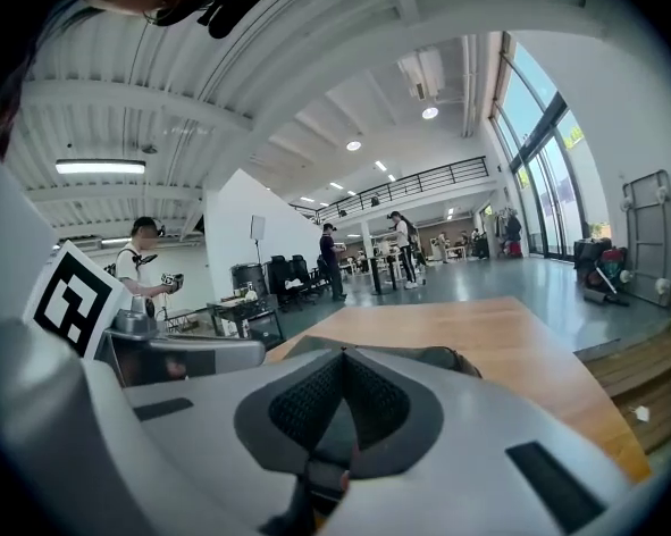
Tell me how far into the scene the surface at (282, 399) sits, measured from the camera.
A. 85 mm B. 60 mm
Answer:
B. 60 mm
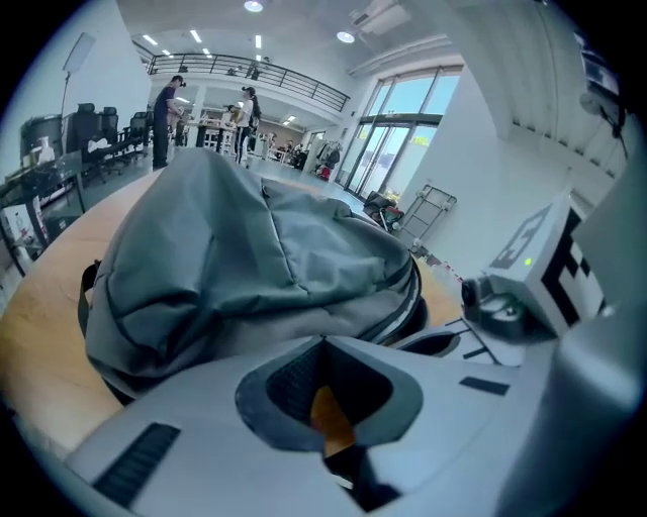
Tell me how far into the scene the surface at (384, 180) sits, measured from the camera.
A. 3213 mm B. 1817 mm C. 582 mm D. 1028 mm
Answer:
A. 3213 mm
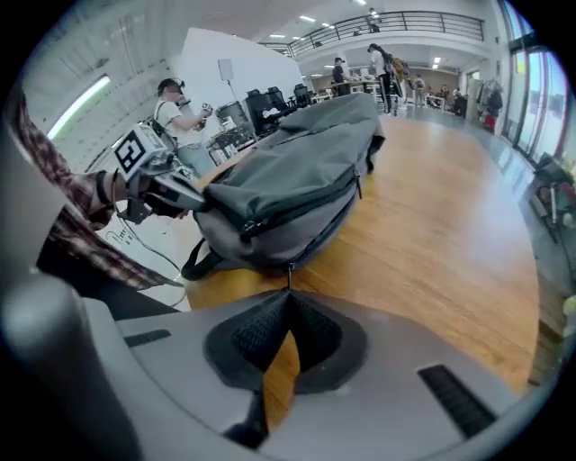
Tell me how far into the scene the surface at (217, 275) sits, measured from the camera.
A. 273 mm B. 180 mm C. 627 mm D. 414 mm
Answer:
B. 180 mm
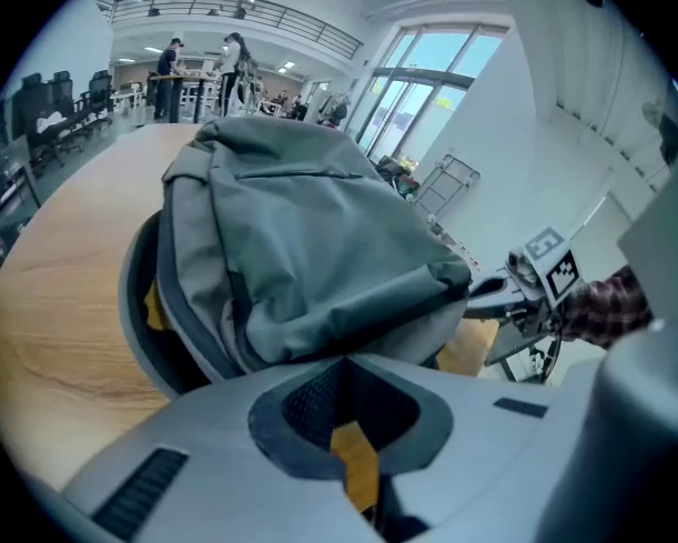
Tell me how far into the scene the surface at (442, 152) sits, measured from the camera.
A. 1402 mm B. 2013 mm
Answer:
B. 2013 mm
